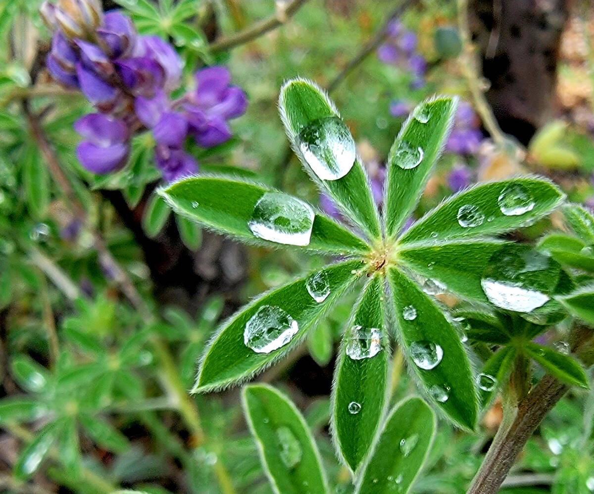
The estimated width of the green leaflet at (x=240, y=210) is 0.8 centimeters.
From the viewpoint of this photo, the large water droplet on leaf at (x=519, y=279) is 10.8 centimeters away.
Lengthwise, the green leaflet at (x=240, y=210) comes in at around 3.0 centimeters.
